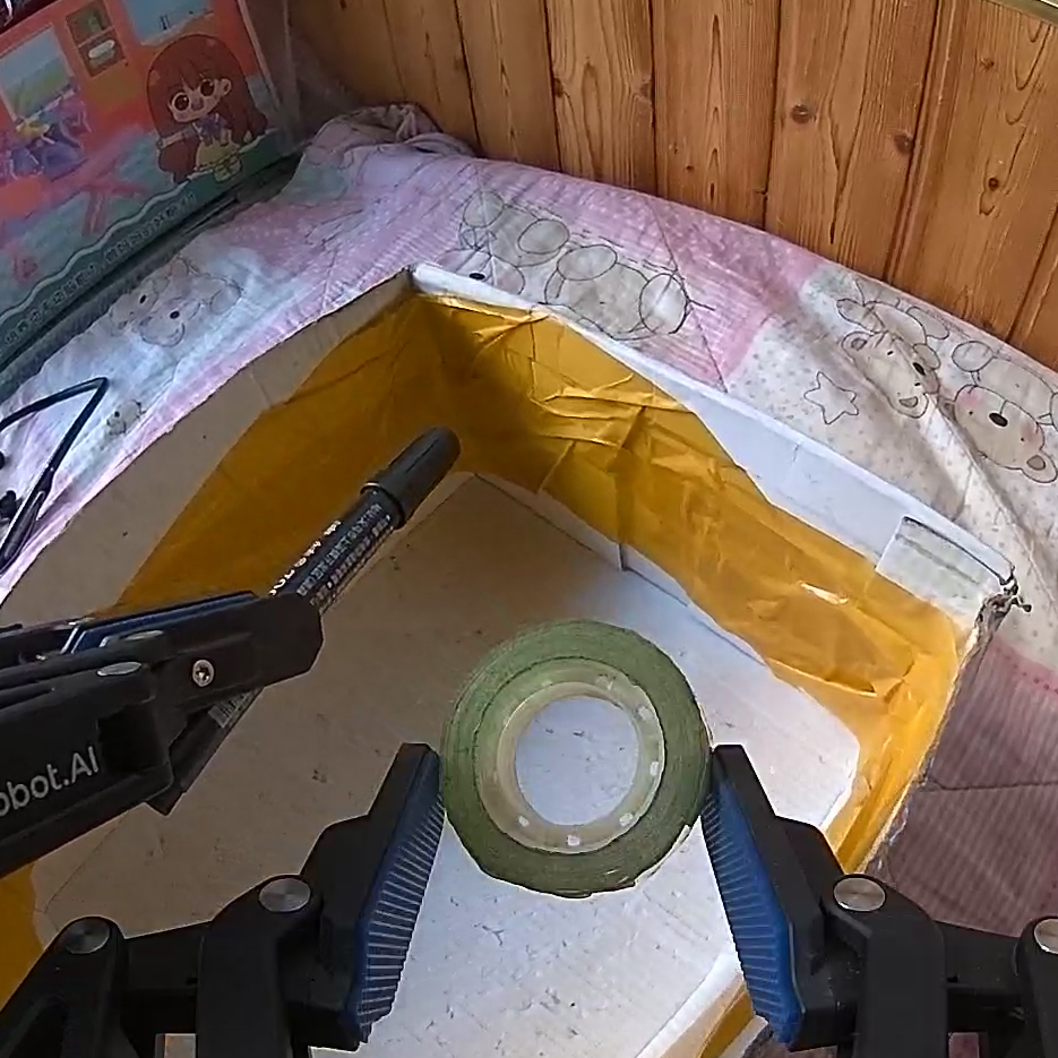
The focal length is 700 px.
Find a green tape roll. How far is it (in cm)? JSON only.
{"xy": [560, 660], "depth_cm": 12.2}
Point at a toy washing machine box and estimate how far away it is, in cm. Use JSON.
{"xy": [127, 108], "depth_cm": 42.9}
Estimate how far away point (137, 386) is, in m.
0.40
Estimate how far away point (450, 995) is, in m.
0.22
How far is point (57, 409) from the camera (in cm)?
40.8
